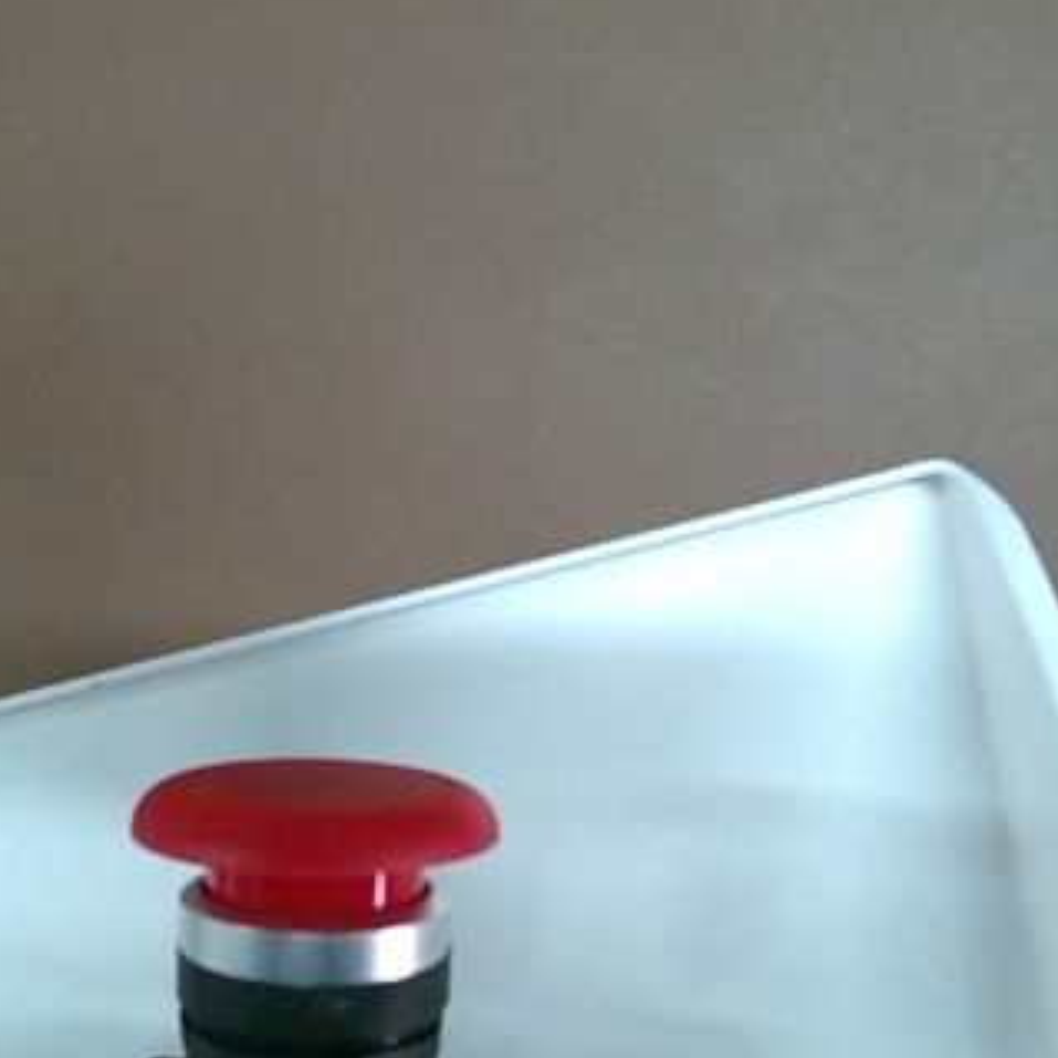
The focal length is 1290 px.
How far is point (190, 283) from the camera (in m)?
0.35
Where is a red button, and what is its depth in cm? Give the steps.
Position in the image: (320, 847)
Edges: (144, 844), (492, 844)
Span in pixels = 492 - 144 = 348 px
True span: about 4.0 cm
Depth = focal length * true span / span in pixels = 1290 * 4.0 / 348 = 14.8 cm
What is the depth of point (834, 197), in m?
0.32
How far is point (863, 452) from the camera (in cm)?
32.6
